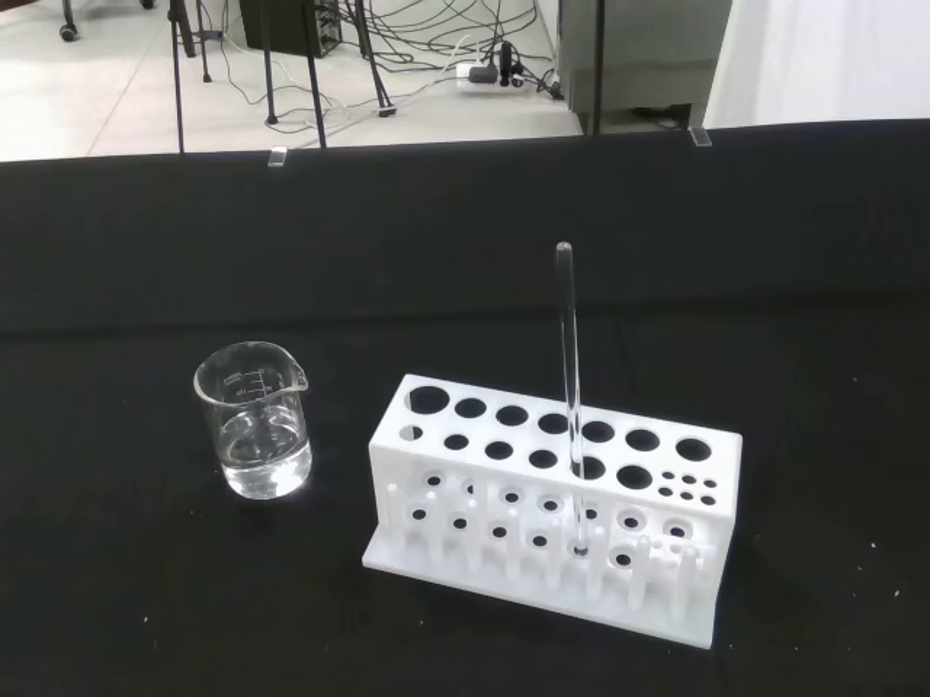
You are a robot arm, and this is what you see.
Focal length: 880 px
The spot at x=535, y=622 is 0.0 centimetres above the table.
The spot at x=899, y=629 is 0.0 centimetres above the table.
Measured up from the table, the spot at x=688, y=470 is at 8.9 centimetres.
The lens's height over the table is 50.0 centimetres.
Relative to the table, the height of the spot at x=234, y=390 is 6.1 centimetres.
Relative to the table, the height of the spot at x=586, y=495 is 8.1 centimetres.
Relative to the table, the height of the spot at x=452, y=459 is 8.9 centimetres.
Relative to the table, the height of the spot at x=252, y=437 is 6.0 centimetres.
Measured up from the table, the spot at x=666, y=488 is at 8.7 centimetres.
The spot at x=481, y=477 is 7.7 centimetres above the table.
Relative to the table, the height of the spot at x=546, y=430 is 7.4 centimetres.
